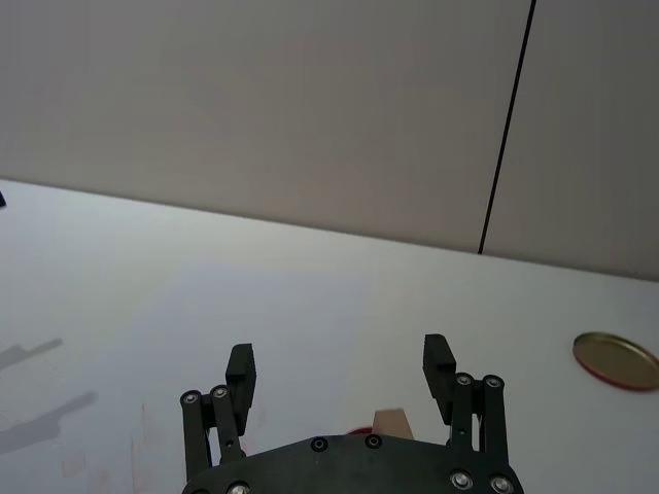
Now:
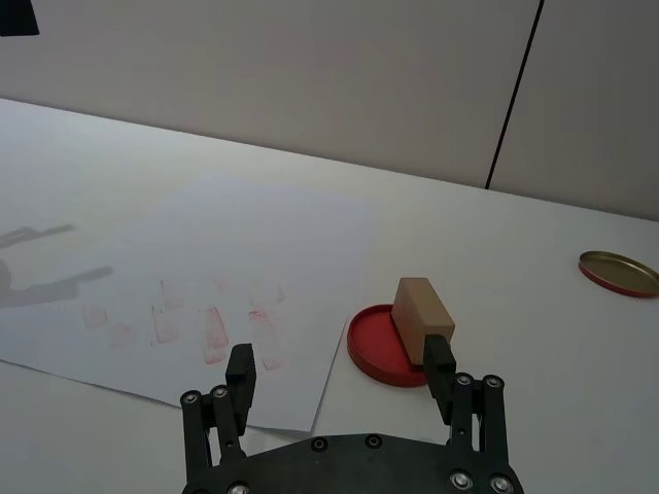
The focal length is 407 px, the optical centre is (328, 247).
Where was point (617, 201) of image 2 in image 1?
[615, 262]
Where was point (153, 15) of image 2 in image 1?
[142, 102]
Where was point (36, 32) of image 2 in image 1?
[2, 206]
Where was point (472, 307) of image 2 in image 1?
hidden
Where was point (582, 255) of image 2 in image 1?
[576, 339]
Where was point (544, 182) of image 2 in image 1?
[538, 246]
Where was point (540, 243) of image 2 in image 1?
[533, 323]
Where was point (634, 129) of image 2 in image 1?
[625, 193]
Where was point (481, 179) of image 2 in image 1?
[473, 244]
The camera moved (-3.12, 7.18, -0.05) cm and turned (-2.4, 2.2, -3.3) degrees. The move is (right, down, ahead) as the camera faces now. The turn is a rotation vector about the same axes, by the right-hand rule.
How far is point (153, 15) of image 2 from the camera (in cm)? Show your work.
Match in image 1: (142, 102)
Lens distortion: small
Without the rotation = (142, 102) rotated by (2.4, -2.2, 3.3) degrees = (129, 68)
Disparity in y = 68 − 15 = 53 px
Pixels from centre = 68 − 247 = -179 px
Depth = (focal length × move down − pixels from centre × move ahead) / disparity = (407 × 7.18 − (-179) × (-0.05)) / 53 = (2922.26 − 8.95) / 53 = 2913.31 / 53 = 55.0 cm
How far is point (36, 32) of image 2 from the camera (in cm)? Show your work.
Match in image 1: (2, 206)
Lens distortion: small
Without the rotation = (2, 206) rotated by (2.4, -2.2, 3.3) degrees = (-23, 167)
Disparity in y = 167 − 32 = 135 px
Pixels from centre = 167 − 247 = -80 px
Depth = (focal length × move down − pixels from centre × move ahead) / disparity = (407 × 7.18 − (-80) × (-0.05)) / 135 = (2922.26 − 4) / 135 = 2918.26 / 135 = 21.6 cm
